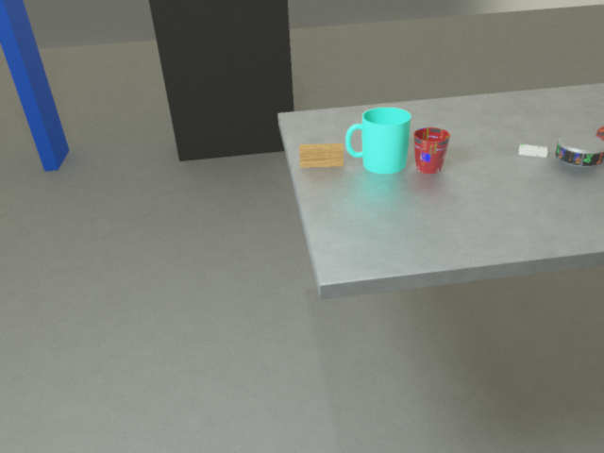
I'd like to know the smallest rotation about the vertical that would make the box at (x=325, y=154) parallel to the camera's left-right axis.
About 2 degrees.

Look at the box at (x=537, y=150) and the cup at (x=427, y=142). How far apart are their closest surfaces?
About 16 centimeters.

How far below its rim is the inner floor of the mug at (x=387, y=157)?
About 9 centimeters.

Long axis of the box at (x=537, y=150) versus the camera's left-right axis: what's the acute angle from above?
About 21 degrees.

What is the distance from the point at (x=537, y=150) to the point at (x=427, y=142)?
About 24 centimeters.

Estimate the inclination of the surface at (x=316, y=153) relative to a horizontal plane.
About 89 degrees.

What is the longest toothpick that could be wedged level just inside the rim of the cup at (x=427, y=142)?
About 6 centimeters.

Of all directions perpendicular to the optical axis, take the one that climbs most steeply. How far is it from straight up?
About 33 degrees.

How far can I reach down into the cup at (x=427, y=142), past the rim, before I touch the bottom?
About 6 centimeters.

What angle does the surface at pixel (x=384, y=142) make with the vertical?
About 1 degree.

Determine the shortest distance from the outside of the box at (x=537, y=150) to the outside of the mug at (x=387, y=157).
About 23 centimeters.

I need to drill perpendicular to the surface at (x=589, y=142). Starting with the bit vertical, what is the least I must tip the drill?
About 0 degrees.

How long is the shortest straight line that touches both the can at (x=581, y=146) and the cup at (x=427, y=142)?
About 22 centimeters.

